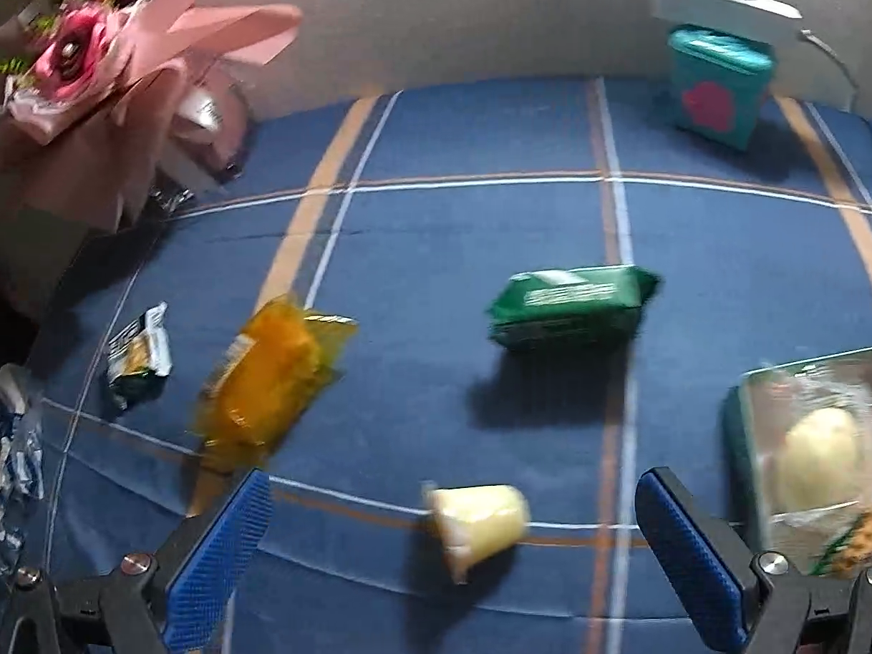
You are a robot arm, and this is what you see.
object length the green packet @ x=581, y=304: 7.5 cm
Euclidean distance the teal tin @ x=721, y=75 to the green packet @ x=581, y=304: 22.2 cm
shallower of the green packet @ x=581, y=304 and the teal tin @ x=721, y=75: the green packet
